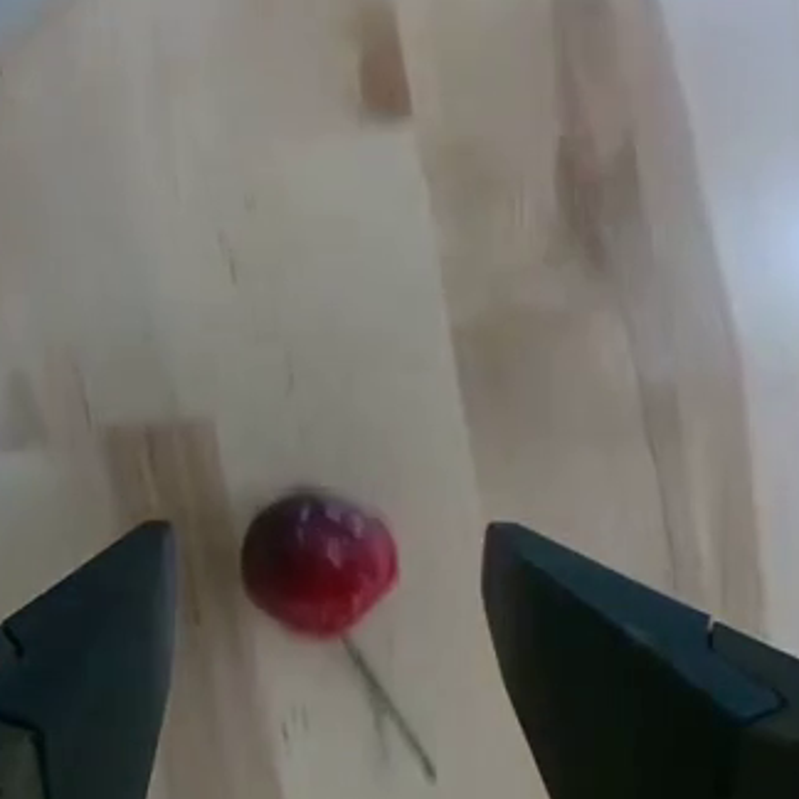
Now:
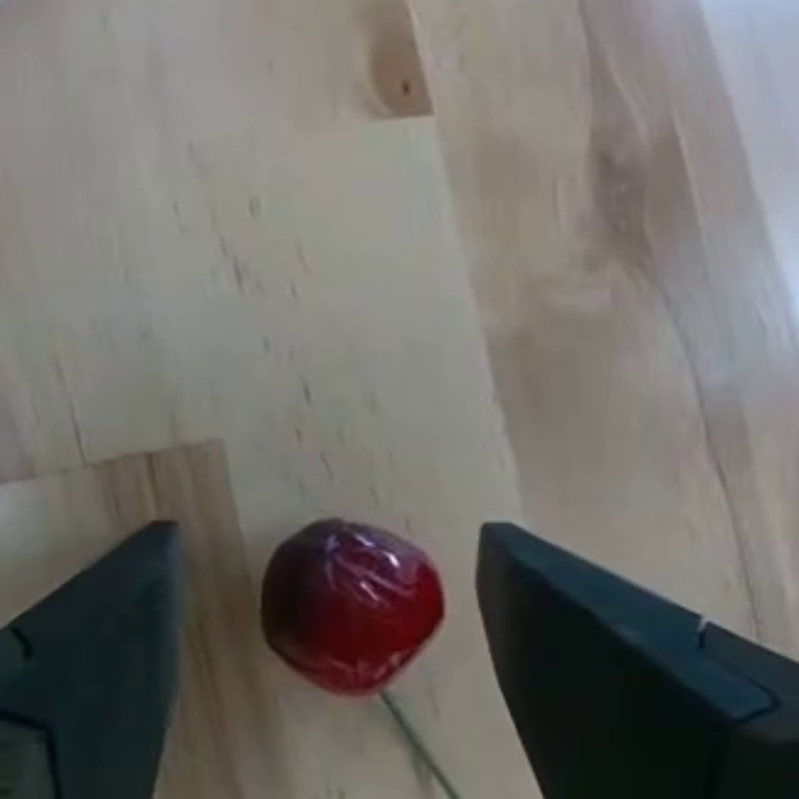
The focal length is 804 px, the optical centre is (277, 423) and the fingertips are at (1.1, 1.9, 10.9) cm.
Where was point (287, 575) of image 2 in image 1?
[265, 540]
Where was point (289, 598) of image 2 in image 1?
[267, 559]
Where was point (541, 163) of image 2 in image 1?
[510, 169]
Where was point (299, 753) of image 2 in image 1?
[270, 688]
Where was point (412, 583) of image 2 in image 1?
[373, 545]
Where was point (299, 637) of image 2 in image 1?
[274, 591]
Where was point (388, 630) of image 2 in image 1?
[350, 585]
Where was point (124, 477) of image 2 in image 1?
[126, 447]
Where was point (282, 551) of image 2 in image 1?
[262, 517]
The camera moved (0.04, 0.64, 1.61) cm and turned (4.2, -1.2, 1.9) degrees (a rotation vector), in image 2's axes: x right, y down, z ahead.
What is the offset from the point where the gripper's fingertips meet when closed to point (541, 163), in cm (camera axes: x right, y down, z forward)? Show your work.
Match in image 1: (510, 169)
Lens distortion: small
With the camera's turn undone = (510, 169) rotated by (-4.2, 1.2, -1.9) degrees = (516, 223)
Disparity in y = 223 - 163 = 60 px
Pixels from centre = 223 - 423 = -200 px
Depth = (focal length · move down - pixels from centre · move ahead) / disparity = (804 · 0.64 - (-200) · 1.61) / 60 = (514.56 - (-322)) / 60 = 836.56 / 60 = 13.9 cm
Right of the camera = (x - centre x) · depth / focal length = (541 - 277) · 13.9 / 804 = 4.6 cm
Down from the camera = (y - centre y) · depth / focal length = (163 - 423) · 13.9 / 804 = -4.5 cm
From the fingertips = (right, down, depth) - fingertips = (4.6, -4.5, 13.9) - (1.1, 1.9, 10.9) = (3.5, -6.4, 3.0) cm
Is that point where the fingertips would close? no
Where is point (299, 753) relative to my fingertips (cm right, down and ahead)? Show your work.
Match in image 1: (270, 688)
Lens distortion: small
With the camera's turn undone = (270, 688) rotated by (-4.2, 1.2, -1.9) degrees = (297, 755)
Disparity in x = 297 - 299 = -2 px, too small to triangulate
Depth by eye ≈ 11.9 cm
Right of the camera = (x - centre x) · depth / focal length = (299 - 277) · 11.9 / 804 = 0.3 cm
Down from the camera = (y - centre y) · depth / focal length = (753 - 423) · 11.9 / 804 = 4.9 cm
From the fingertips = (right, down, depth) - fingertips = (0.3, 4.9, 11.9) - (1.1, 1.9, 10.9) = (-0.8, 3.0, 1.0) cm
Is that point where the fingertips would close? no
